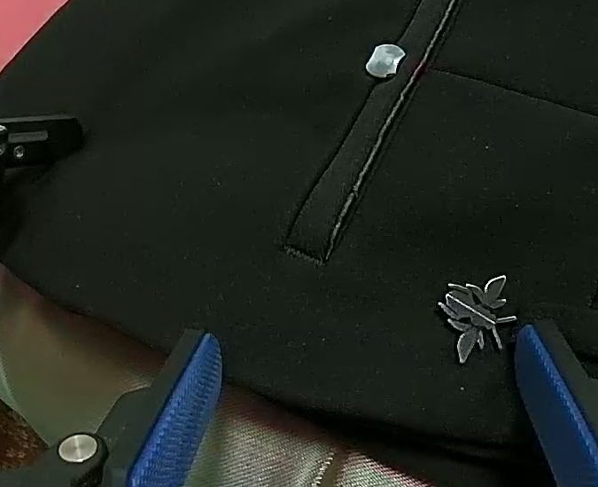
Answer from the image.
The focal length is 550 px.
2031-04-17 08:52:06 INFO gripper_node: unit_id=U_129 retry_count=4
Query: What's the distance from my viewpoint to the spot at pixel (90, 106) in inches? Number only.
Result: 8.0
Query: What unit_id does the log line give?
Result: U_129
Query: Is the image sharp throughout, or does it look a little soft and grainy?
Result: A little soft and grainy
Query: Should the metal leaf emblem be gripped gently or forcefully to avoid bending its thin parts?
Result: Gently
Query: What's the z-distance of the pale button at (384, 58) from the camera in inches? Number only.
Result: 5.7
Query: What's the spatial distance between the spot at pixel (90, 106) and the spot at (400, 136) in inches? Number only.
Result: 5.2
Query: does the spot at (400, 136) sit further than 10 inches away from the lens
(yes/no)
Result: no
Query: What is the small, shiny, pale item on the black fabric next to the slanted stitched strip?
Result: Button
